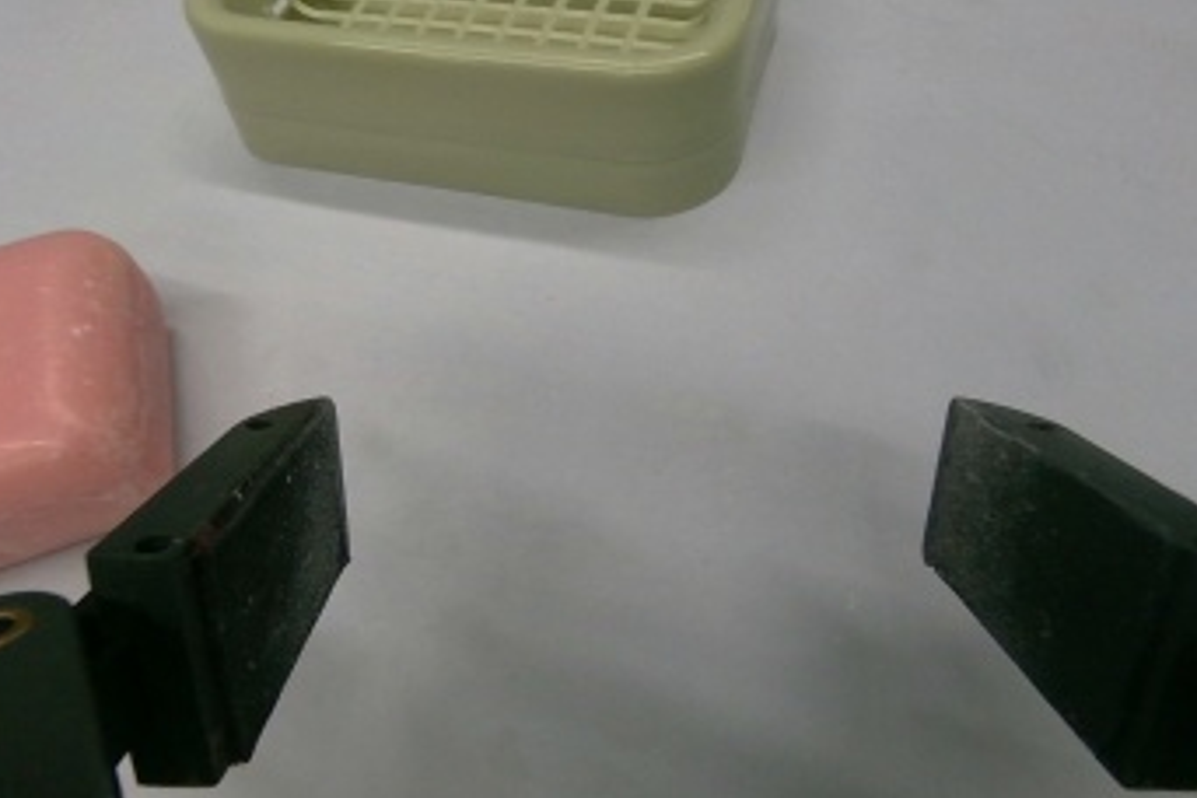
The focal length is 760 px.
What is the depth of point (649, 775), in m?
0.11
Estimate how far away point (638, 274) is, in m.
0.15
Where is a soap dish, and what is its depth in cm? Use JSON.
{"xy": [565, 99], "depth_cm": 14.2}
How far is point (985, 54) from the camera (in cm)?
17.8
